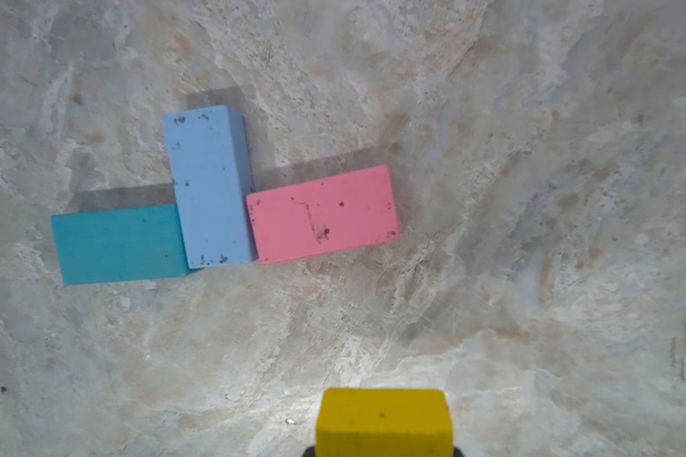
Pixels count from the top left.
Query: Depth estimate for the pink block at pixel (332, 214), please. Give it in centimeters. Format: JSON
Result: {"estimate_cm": 14.8}
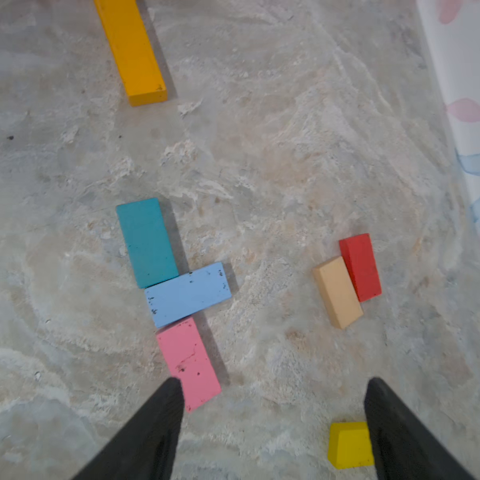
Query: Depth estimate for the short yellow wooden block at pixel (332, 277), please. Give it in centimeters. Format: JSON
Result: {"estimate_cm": 25.8}
